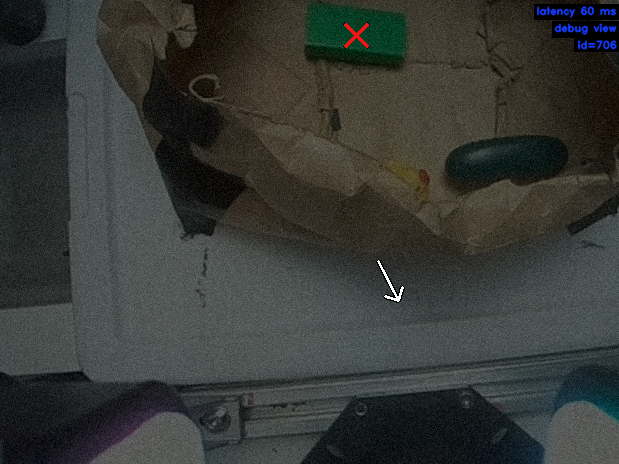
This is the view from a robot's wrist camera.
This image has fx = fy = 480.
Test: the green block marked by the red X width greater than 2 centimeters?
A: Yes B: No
A
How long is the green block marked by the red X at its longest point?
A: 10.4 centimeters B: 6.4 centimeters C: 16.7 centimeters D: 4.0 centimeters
B
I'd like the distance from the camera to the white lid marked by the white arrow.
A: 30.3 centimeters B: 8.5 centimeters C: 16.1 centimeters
A
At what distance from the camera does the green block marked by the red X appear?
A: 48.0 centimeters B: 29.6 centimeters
B
